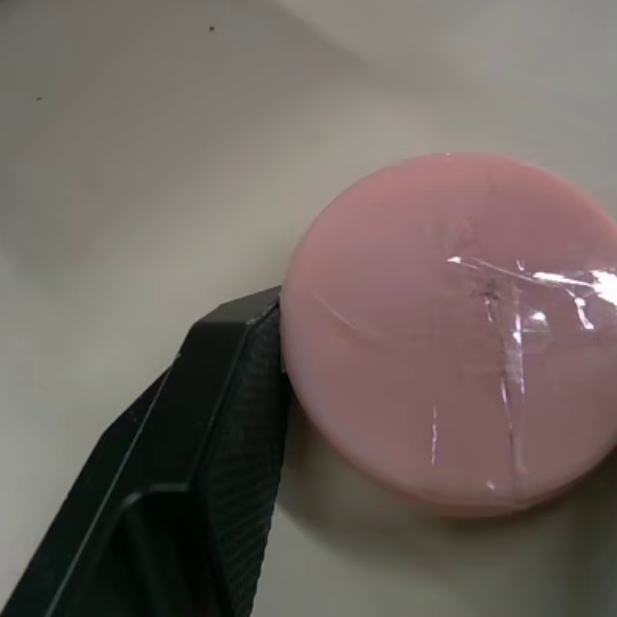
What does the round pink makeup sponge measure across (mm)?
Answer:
about 51 mm
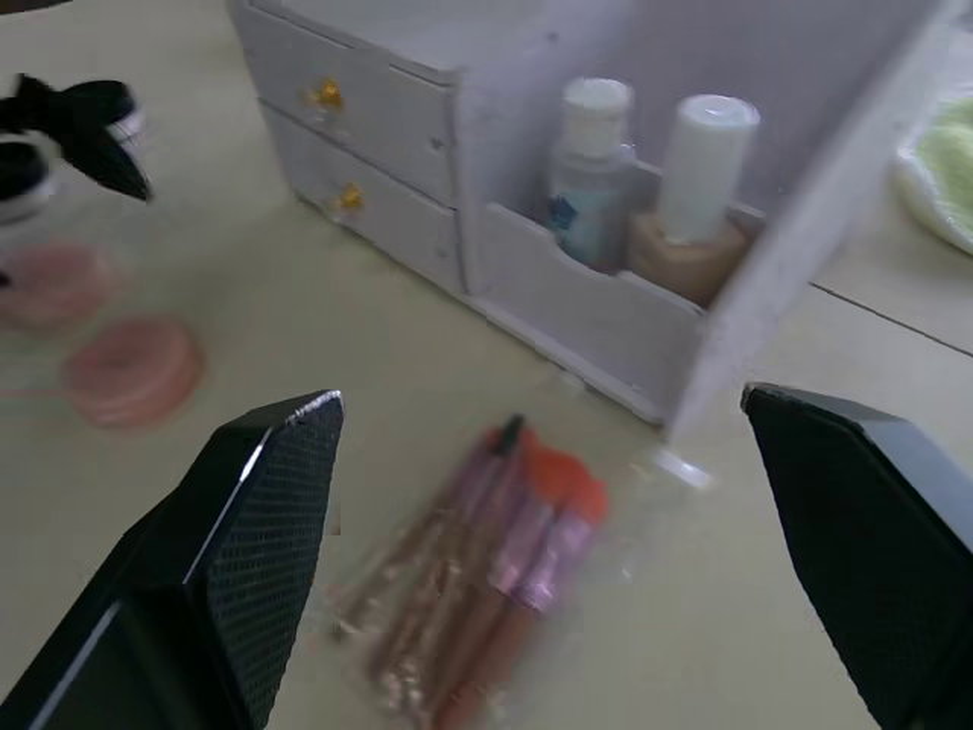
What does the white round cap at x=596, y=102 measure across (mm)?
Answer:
about 22 mm
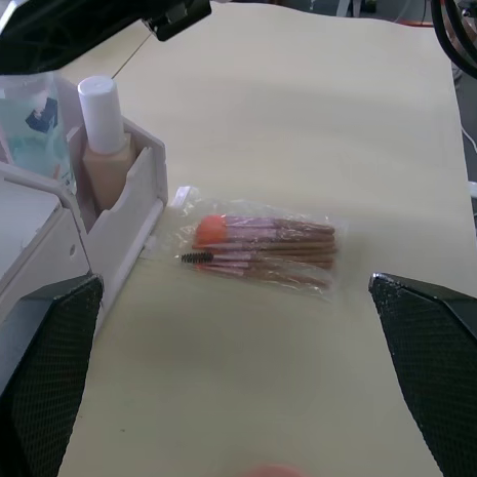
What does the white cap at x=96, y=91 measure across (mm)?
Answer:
about 23 mm
